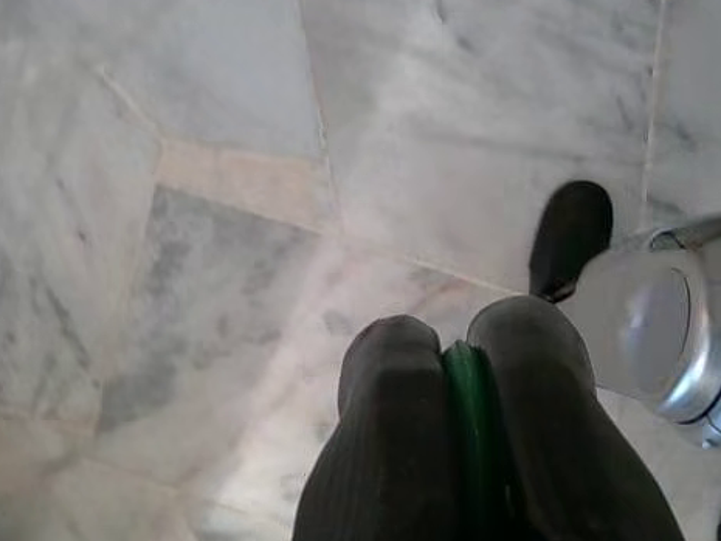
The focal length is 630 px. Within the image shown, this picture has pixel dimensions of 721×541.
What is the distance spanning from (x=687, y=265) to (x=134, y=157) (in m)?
0.571

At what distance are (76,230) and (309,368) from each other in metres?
0.290

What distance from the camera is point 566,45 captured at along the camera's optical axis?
59.9 cm

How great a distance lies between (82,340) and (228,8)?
1.262 feet

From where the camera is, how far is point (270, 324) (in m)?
0.669

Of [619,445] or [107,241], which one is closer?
[619,445]

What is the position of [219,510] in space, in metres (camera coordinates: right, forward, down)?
(-0.157, 0.703, 0.270)

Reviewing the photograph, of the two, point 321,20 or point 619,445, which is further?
point 321,20

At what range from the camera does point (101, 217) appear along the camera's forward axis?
69.2cm

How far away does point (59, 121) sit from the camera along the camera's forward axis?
2.265ft

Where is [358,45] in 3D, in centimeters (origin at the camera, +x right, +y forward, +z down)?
(0.0, 63.0, -22.0)

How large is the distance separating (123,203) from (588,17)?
505 mm

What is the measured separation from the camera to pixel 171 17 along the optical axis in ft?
2.157

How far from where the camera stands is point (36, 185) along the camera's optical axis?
0.702m

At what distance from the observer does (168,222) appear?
0.679 meters

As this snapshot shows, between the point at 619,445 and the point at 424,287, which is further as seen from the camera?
the point at 424,287

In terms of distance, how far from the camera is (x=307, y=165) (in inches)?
25.48

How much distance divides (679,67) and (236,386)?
1.810 ft

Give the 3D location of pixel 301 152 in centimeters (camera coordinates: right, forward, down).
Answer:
(-5.8, 64.7, -11.8)

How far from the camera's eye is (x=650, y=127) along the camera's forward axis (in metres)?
0.594

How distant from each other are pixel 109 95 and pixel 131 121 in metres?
0.035
